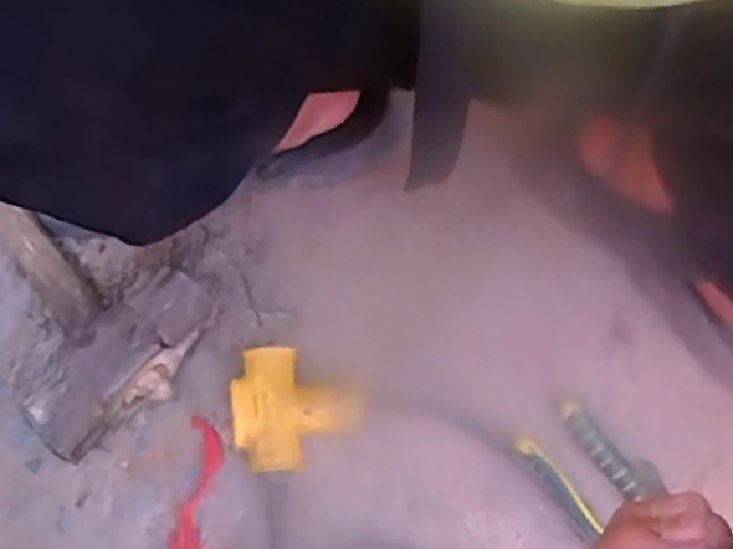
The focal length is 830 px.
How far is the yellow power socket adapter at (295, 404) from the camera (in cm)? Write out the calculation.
Edges: (230, 409), (363, 409)
Physical span: about 9.0 cm
Span in pixels = 363 - 230 = 133 px
Distance from the camera = focal length * physical span / span in pixels = 830 * 9.0 / 133 = 56.2 cm
